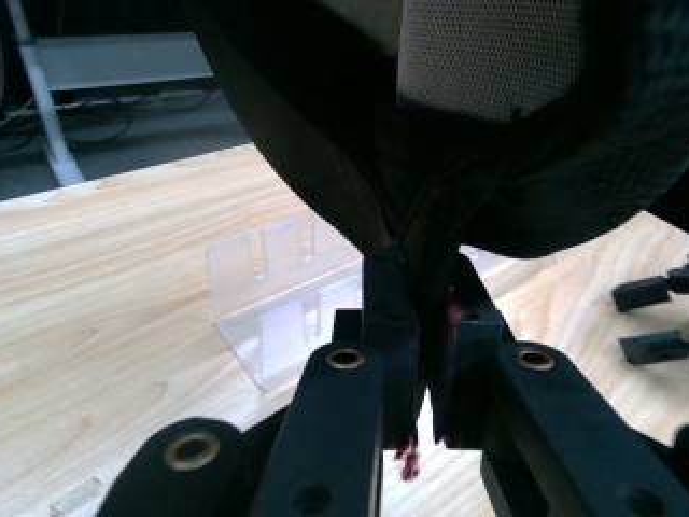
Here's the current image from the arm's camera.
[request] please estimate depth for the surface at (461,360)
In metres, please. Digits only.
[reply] 0.079
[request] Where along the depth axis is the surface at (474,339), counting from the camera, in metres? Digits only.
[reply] 0.078
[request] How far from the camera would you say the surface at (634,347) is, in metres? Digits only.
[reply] 0.390
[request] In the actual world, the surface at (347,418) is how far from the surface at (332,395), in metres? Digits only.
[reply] 0.005
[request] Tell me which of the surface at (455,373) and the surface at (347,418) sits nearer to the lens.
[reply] surface at (347,418)
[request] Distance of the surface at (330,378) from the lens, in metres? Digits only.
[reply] 0.068
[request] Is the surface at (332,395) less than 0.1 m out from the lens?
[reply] Yes.
